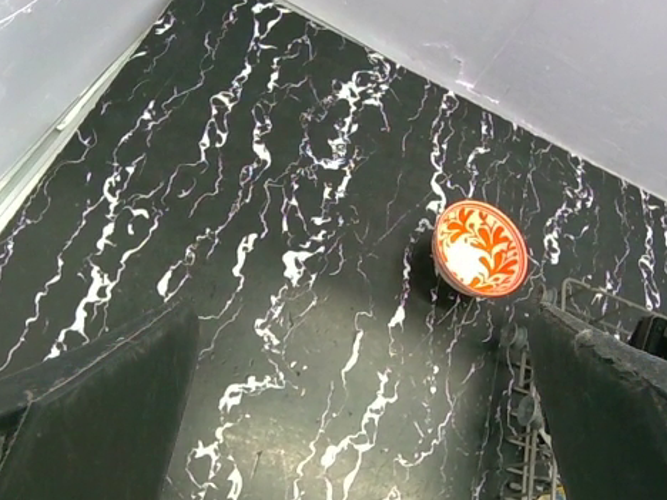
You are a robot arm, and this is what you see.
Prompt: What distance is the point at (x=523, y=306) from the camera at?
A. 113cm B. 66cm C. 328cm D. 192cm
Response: B.

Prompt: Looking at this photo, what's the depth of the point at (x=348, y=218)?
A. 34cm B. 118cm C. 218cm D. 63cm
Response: D.

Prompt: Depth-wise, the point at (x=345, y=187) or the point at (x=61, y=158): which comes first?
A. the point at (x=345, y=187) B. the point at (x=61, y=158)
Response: B.

